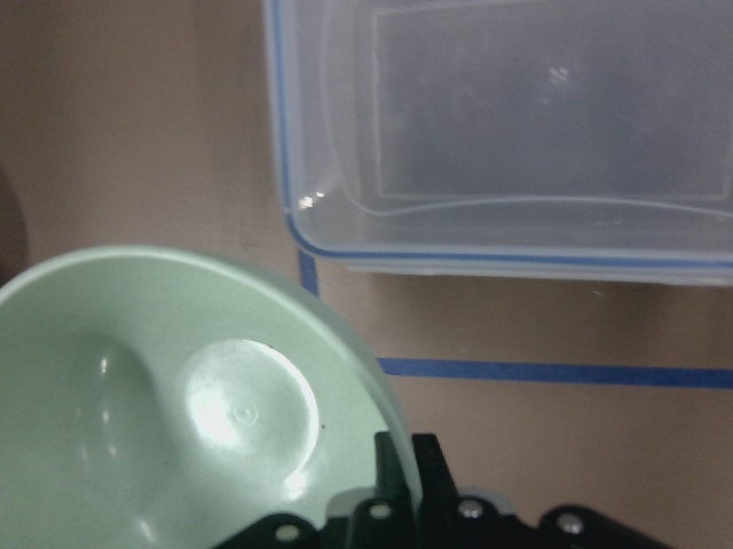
[request] What's the distance to pixel column 412, row 85 from the camera position?
A. 25.8 cm B. 13.5 cm
[reply] A.
[request] pixel column 288, row 293 further from lens than pixel column 609, row 86
A. No B. Yes
[reply] A.
[request] Is pixel column 63, row 493 farther from the camera than pixel column 523, row 198, or is it the other way around?
A. pixel column 523, row 198 B. pixel column 63, row 493
[reply] A.
